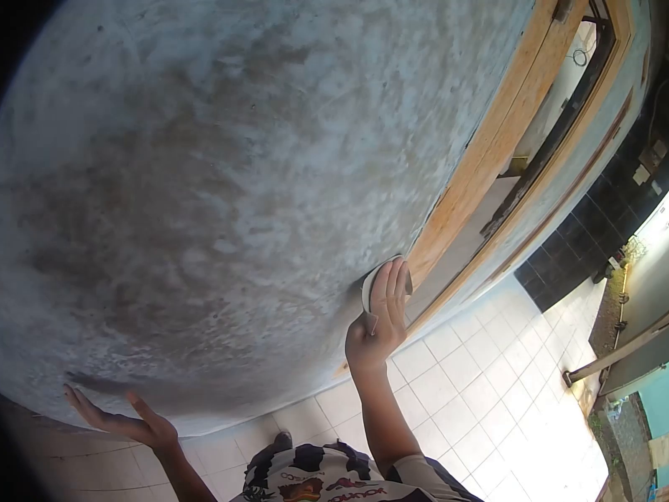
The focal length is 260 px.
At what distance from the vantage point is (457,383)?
156.1 centimetres

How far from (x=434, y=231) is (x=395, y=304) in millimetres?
111

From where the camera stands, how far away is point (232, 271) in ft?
0.643

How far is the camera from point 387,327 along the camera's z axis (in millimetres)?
306

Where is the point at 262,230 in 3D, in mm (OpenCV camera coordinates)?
(-52, -15, 179)

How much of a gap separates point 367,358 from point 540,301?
290.3 cm

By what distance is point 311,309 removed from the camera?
0.331m

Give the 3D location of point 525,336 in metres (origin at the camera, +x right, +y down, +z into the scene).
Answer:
(1.841, 0.836, 1.892)

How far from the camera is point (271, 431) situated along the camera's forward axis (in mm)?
1263

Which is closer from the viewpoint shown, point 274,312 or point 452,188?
point 452,188

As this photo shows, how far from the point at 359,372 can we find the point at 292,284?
0.611 feet

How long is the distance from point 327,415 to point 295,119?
5.438 ft

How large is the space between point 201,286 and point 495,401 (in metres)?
2.176

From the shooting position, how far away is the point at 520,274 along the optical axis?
2251 mm

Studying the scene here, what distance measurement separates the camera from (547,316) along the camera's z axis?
2.064 metres

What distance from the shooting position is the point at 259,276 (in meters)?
0.219

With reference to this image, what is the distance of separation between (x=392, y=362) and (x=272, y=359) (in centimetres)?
148.5

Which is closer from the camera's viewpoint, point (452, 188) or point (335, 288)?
point (452, 188)

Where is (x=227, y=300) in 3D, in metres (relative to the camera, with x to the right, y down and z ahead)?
(-0.101, 0.045, 0.223)

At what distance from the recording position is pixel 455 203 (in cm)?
29.1
